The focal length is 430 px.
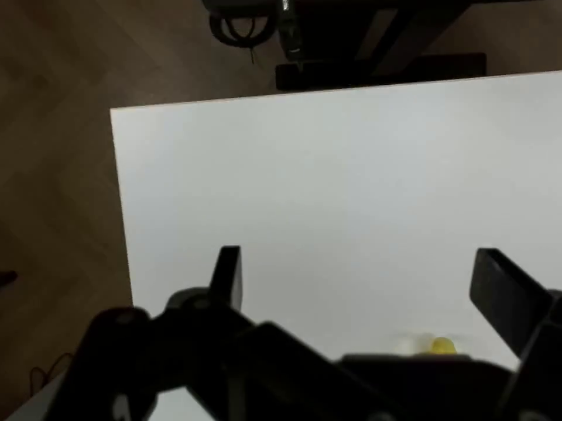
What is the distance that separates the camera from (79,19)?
1.31 m

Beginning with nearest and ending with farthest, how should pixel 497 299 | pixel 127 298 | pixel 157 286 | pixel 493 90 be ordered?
pixel 497 299, pixel 493 90, pixel 157 286, pixel 127 298

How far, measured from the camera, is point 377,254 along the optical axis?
1.956 ft

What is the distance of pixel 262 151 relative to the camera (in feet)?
1.93

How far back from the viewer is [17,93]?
53.04 inches

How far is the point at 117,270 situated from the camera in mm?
1369

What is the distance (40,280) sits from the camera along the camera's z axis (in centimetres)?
138.9

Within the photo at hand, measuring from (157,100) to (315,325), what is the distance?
0.97 meters

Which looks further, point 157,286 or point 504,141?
point 157,286

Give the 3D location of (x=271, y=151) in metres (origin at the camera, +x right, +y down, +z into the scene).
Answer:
(-0.013, -0.081, 0.588)

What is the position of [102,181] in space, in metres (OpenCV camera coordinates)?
(-0.562, -0.091, 1.351)

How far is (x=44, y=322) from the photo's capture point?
140.0 cm

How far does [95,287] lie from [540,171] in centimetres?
127.3

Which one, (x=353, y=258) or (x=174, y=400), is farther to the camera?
(x=174, y=400)

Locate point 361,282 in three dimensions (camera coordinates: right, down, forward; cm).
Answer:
(11.3, 10.1, 60.1)

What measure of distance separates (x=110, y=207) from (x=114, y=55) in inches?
18.42

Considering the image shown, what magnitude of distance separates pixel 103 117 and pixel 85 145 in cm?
10.6

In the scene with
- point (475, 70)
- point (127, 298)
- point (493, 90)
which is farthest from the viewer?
point (127, 298)

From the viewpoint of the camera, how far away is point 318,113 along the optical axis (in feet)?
1.90

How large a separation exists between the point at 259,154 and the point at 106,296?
3.332 ft

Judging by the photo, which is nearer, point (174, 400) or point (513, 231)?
point (513, 231)

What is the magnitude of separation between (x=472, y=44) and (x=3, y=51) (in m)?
1.43

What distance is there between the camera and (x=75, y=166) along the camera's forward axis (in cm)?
135.3
